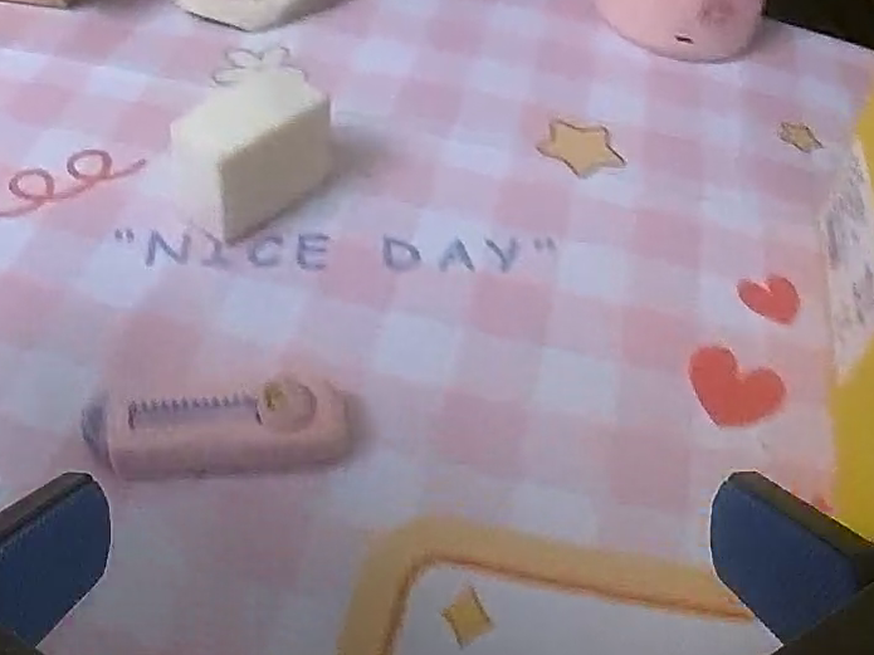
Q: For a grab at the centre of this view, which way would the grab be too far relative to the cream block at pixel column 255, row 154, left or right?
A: right
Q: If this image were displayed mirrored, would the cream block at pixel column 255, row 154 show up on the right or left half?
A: right
